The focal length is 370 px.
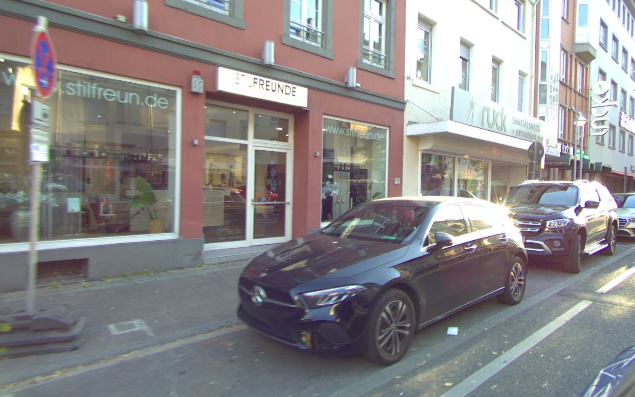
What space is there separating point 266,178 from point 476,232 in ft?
32.7

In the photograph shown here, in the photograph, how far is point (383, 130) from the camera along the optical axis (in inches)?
413

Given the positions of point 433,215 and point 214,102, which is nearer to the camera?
point 433,215

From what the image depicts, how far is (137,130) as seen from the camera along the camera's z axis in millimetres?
10181

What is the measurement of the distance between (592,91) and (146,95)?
25.3 m

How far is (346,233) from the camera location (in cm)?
448

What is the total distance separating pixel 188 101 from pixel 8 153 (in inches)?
208

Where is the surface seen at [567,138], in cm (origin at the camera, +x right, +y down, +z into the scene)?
(1304, -303, 1928)

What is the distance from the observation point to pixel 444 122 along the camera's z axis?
956 centimetres

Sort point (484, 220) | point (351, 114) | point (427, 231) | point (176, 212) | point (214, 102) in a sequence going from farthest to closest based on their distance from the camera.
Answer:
point (351, 114), point (214, 102), point (176, 212), point (484, 220), point (427, 231)

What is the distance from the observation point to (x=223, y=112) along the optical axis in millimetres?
8536

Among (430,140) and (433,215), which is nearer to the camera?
(433,215)

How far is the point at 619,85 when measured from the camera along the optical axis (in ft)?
88.8

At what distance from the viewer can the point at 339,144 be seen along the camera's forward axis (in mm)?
10036

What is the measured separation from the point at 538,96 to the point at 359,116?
1184 centimetres

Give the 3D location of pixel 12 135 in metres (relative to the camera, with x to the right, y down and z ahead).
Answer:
(-6.99, -1.40, 8.39)

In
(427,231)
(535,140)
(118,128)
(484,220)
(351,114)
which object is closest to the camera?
(427,231)

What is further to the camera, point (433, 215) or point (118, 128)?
point (118, 128)

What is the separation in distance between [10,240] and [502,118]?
12394 mm

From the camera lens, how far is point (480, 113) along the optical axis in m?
10.6

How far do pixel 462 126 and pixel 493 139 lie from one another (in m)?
2.17

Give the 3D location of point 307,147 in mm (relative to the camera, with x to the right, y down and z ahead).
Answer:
(-236, -1092, 8197)

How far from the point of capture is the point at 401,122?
10.2m
